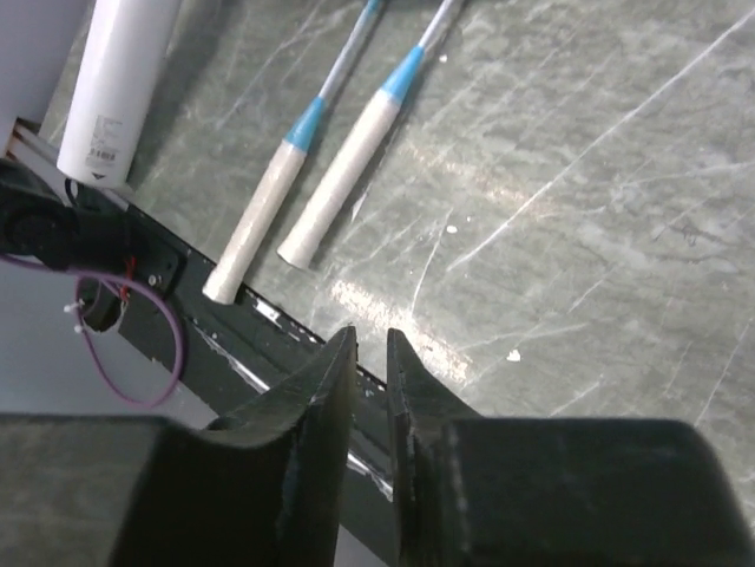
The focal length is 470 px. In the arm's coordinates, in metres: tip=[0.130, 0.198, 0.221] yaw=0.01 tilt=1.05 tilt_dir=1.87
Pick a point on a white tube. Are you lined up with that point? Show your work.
White tube: pixel (130, 30)
Going straight down, the gripper lands at: (511, 334)
Offset right in the picture ≈ -0.320 m
Offset up in the picture ≈ 0.280 m
Picture right, in the arm's axes = (cos(yaw), sin(yaw)) = (cos(0.01), sin(0.01)) = (1.000, 0.010)
Picture up, in the arm's axes = (-sin(yaw), cos(yaw)) = (-0.010, 1.000)
Move = offset right × picture right + offset up × picture up = -0.320 × (1.000, 0.010) + 0.280 × (-0.010, 1.000) = (-0.323, 0.277) m
New position = tip + move = (0.130, 0.198) + (-0.323, 0.277) = (-0.193, 0.475) m
Distance to move = √((-0.323)² + 0.277²) = 0.426 m
Lined up (within 0.02 m)? 0.426 ≥ 0.02, so no
